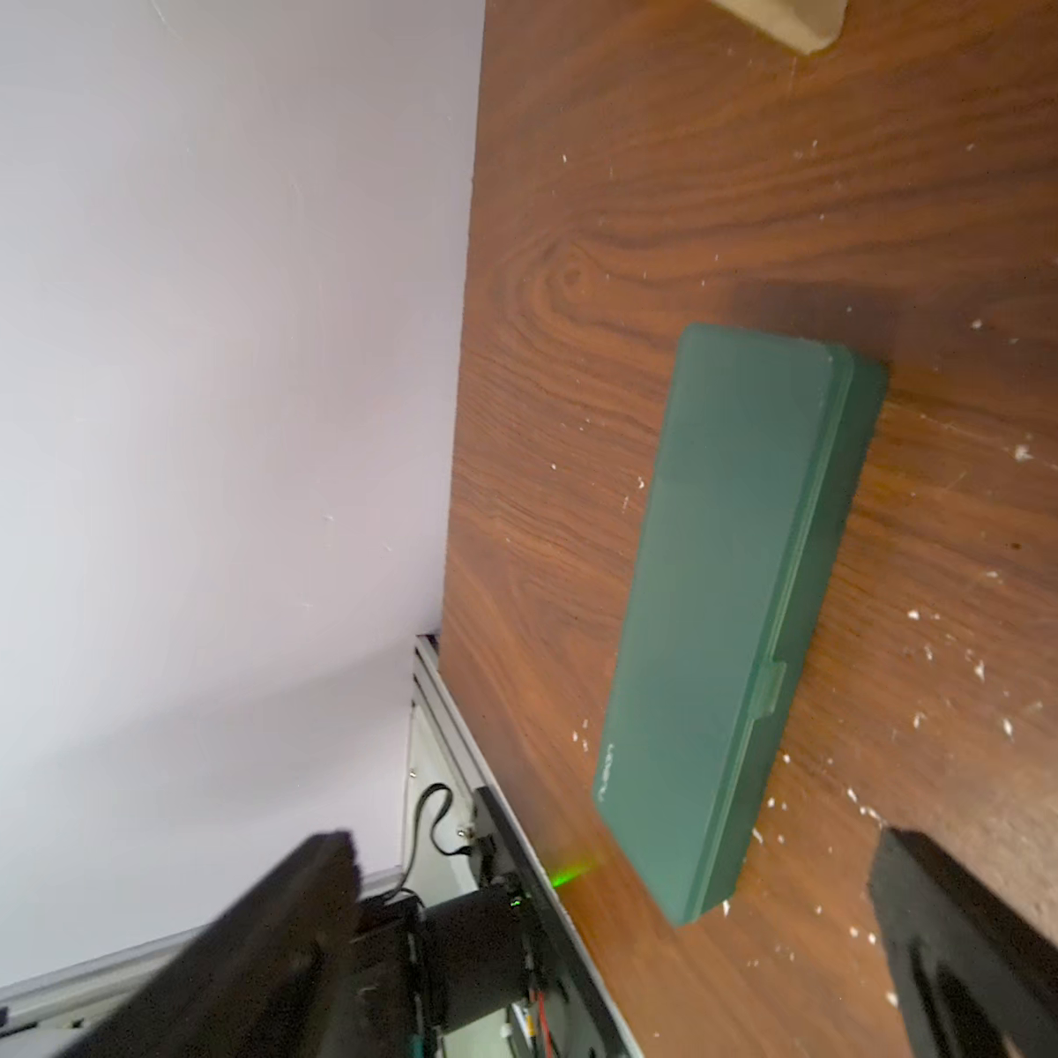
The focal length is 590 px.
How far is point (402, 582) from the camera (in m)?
0.607
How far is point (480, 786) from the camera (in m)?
0.454
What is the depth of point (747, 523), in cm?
18.3
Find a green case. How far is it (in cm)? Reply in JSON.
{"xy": [771, 409], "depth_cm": 17.4}
